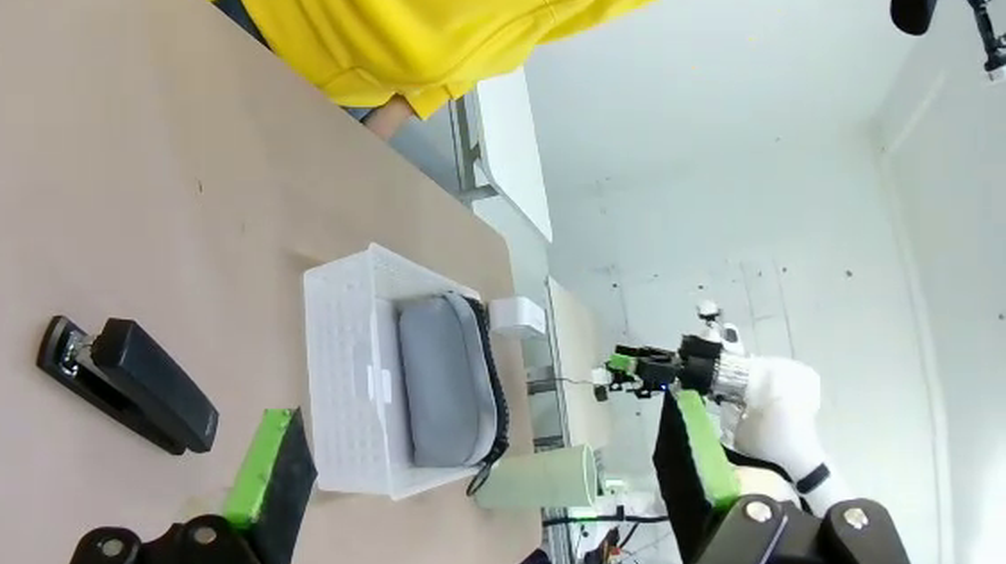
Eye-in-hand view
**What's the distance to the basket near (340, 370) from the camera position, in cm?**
around 52.4 cm

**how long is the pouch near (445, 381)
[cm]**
around 19.2 cm

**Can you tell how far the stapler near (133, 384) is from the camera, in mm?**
around 299 mm

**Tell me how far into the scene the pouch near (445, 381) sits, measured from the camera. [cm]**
around 65.7 cm

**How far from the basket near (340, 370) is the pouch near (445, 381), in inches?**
around 6.5 in

